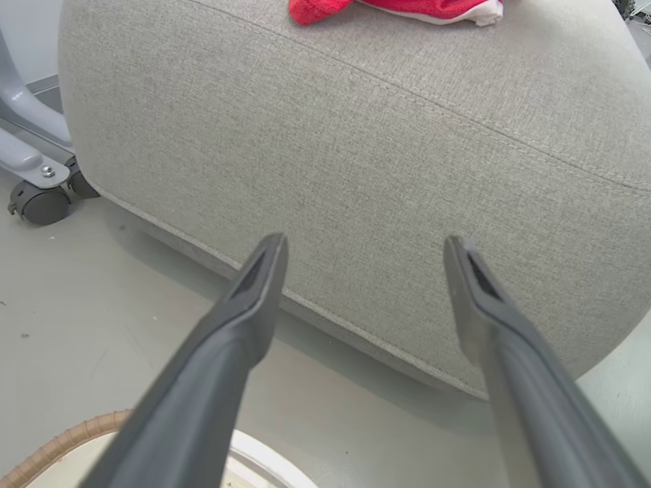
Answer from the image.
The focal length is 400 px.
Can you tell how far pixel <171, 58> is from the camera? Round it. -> approximately 11 inches
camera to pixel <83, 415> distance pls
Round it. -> approximately 15 inches
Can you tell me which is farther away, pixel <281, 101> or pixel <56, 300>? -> pixel <56, 300>
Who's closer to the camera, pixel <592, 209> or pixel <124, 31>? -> pixel <592, 209>
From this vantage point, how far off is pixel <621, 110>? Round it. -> approximately 10 inches
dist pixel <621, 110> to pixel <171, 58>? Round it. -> approximately 13 inches
